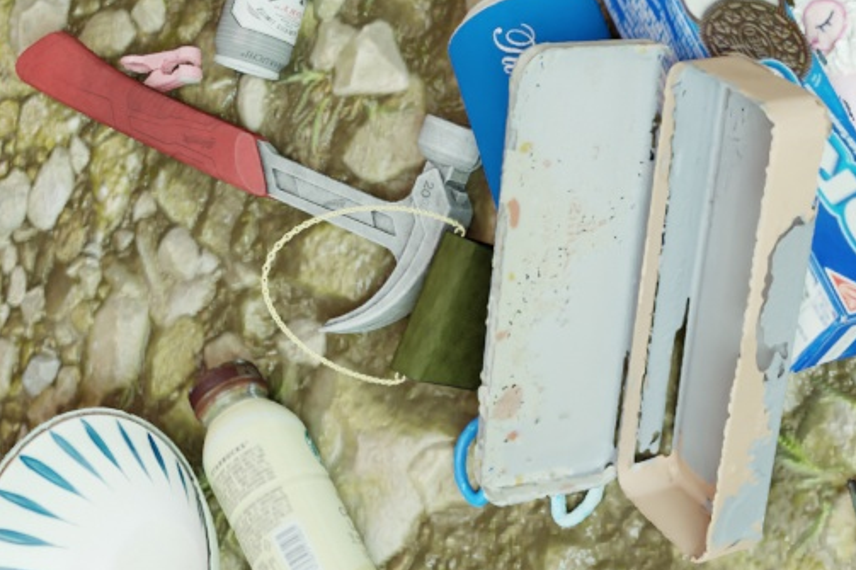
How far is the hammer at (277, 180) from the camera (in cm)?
87.1
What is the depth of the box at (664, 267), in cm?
65.2
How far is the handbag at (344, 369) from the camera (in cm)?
72.0
